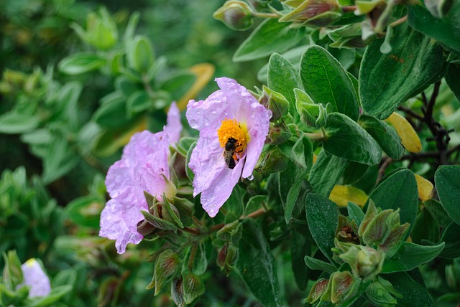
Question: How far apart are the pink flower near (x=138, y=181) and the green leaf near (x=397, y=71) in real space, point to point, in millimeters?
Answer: Around 100 mm

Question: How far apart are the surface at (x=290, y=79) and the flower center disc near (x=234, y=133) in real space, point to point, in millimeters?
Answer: Around 30 mm

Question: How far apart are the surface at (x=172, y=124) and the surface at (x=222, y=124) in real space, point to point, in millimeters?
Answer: Around 60 mm

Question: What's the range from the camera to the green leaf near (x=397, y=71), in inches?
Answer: Around 12.2 in

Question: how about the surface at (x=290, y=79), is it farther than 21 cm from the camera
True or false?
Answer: True

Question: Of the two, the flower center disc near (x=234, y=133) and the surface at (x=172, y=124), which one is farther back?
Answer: The surface at (x=172, y=124)

